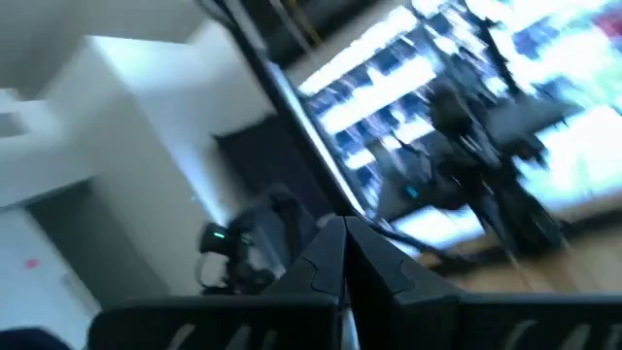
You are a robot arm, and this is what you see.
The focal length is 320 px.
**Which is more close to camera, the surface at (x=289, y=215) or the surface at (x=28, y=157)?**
surface at (x=289, y=215)

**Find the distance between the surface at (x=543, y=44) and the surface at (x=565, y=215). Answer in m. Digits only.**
2.06

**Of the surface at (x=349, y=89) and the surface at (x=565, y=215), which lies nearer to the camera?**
surface at (x=565, y=215)

